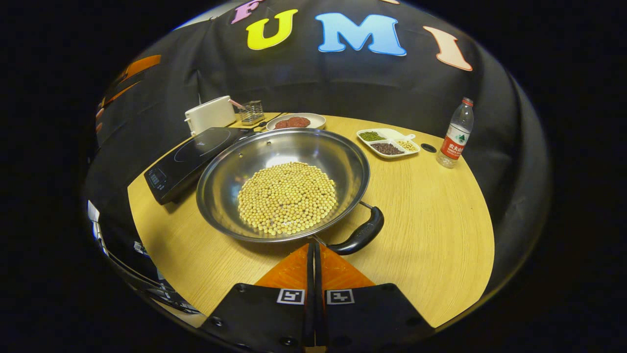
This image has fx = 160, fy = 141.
Which would the camera see as farther away: the cooktop at (188, 157) or the point at (319, 80)? Answer in a sentence. It's the point at (319, 80).
What is the true 3D distance from the pot at (283, 182) to the point at (278, 120)? No need to be exact. Tell me briefly. Around 38 cm.
Between the pot at (283, 182) and the table at (431, 235), which is at greater depth? Answer in a sentence. The pot is the more distant one.
Looking at this photo, what's the depth of the point at (226, 92)? No need to be exact. Answer in a sentence. The camera is 69 cm from the point at (226, 92).
Range to the point at (278, 120)? No need to be exact. Answer in a sentence. It's roughly 55 cm from the lens.
Can you estimate how far the point at (319, 80) is from the point at (226, 92)? No need to be exact. Tell me briefly. About 58 cm, straight-line.
Give me the range from the camera to the point at (243, 76). No need to be exact. Tell me briefly. Close to 62 cm.
